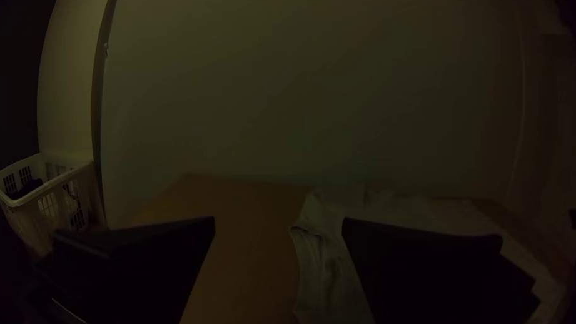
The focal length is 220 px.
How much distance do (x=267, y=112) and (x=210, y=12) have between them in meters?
0.347

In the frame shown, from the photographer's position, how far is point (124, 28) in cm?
45.8

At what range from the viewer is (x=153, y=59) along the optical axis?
0.497 m

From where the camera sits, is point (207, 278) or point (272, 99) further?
point (272, 99)

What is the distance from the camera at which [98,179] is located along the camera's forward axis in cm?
60.1

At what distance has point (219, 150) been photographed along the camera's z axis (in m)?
0.577

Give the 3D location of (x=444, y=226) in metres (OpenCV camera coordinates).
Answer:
(0.381, 0.152, 0.403)

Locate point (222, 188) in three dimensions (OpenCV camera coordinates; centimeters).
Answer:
(-15.9, 6.5, 51.2)

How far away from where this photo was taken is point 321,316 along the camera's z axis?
7.57 inches

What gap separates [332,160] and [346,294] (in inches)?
16.32

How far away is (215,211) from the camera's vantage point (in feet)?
1.319

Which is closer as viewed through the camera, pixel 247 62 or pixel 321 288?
pixel 321 288

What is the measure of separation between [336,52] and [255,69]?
22.3 centimetres

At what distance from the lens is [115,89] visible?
1.682 feet

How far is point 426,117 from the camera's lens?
0.578 m

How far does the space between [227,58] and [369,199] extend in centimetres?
52.5

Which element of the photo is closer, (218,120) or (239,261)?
(239,261)

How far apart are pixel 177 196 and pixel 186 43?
0.419 m

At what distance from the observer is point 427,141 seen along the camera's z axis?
597 mm

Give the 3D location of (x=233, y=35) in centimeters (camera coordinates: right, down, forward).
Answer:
(-14.3, -34.2, 49.9)

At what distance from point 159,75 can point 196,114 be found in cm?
17.4
